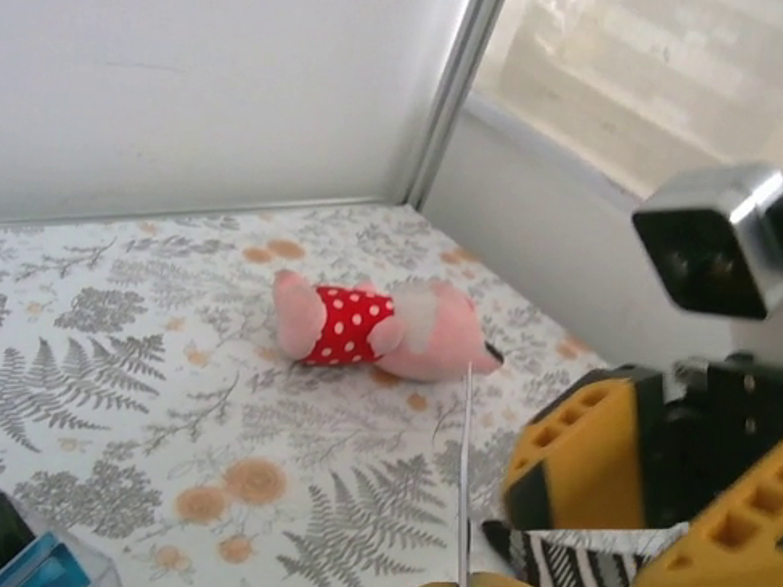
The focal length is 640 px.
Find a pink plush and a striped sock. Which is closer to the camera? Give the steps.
Pink plush: pixel (418, 330), depth ~ 52.8 cm
Striped sock: pixel (590, 576), depth ~ 46.7 cm
Compare the depths: 46.7 < 52.8
Closer to the camera: striped sock
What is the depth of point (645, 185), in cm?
78.6
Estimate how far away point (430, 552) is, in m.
0.441
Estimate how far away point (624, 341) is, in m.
0.852
